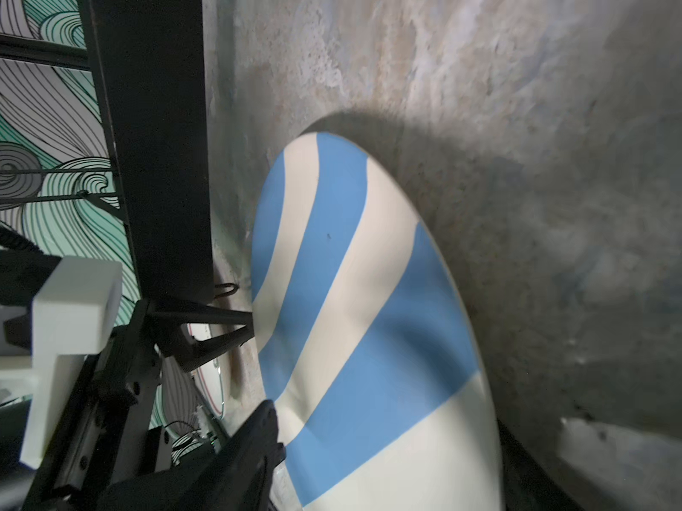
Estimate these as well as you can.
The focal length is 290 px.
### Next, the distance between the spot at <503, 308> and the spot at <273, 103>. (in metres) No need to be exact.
About 0.16 m, straight-line.

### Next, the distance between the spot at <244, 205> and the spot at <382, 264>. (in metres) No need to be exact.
About 0.17 m, straight-line.

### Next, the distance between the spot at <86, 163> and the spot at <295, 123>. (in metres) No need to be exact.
About 0.78 m, straight-line.

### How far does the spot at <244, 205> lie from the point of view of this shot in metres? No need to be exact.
0.24 m or so.

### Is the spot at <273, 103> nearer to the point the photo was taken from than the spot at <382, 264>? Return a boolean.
false

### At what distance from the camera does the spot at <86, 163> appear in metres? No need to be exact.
About 0.70 m.

